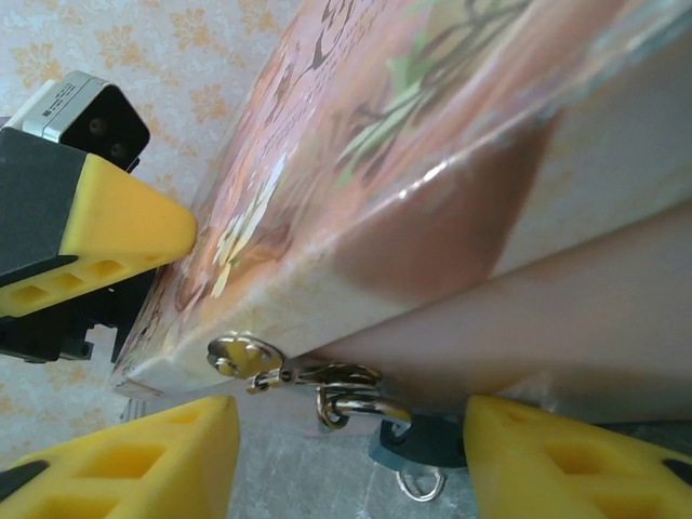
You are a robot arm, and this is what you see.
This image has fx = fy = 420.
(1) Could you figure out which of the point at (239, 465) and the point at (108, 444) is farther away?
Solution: the point at (239, 465)
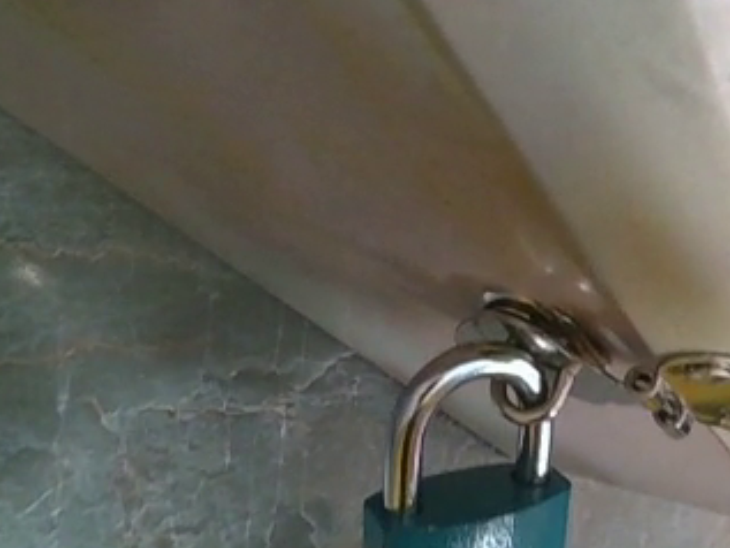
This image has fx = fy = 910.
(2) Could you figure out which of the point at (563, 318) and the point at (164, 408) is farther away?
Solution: the point at (164, 408)
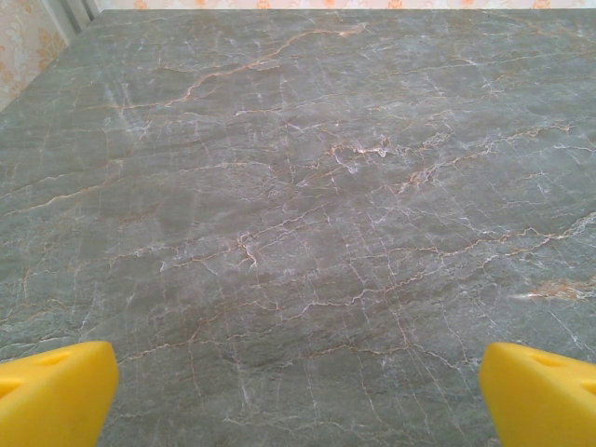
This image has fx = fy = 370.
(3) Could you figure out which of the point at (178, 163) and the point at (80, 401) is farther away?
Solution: the point at (178, 163)
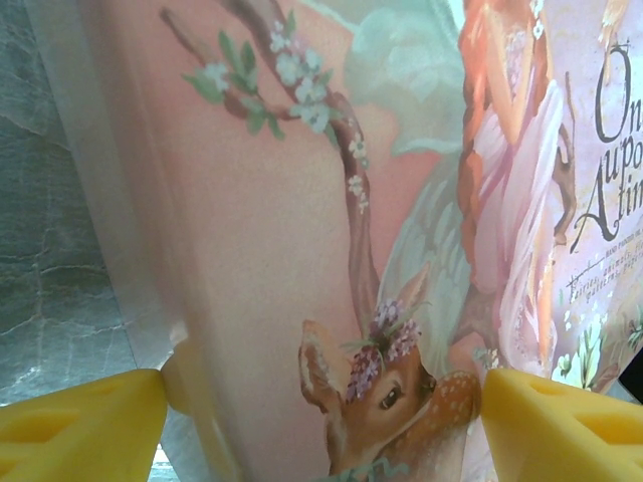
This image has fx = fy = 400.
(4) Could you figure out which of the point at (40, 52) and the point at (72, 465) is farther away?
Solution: the point at (40, 52)
